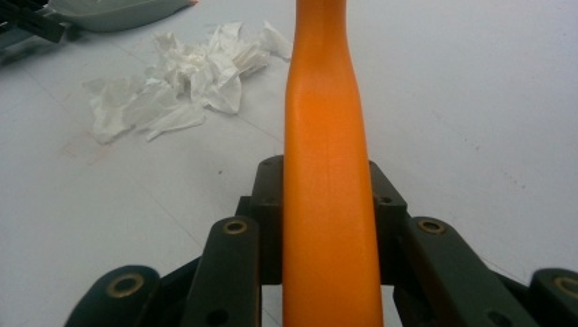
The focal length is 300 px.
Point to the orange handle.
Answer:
(327, 170)

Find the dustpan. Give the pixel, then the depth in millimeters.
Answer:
(116,14), 361 millimeters

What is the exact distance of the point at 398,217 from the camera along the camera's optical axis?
0.078 metres

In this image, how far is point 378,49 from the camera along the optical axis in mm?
277

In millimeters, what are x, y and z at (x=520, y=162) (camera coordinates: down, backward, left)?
(-1, -187, -148)

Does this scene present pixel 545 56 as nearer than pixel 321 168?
No

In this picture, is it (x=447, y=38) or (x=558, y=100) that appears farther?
(x=447, y=38)

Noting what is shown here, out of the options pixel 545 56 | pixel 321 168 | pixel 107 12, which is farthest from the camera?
pixel 107 12

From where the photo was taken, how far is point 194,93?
26.2 cm

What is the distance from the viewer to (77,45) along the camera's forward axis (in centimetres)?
37.3

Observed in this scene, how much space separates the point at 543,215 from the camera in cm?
16.5

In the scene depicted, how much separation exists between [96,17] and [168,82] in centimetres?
18.9

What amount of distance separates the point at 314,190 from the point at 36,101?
367 mm

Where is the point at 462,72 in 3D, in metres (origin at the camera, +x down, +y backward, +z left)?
(-0.076, -0.244, -0.145)

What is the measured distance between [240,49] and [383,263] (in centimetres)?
24.2

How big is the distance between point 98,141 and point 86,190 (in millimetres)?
50

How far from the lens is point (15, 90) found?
0.330m

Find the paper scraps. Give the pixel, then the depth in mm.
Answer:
[176, 75], 264 mm

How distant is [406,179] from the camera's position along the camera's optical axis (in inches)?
7.52

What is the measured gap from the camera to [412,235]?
0.229 ft
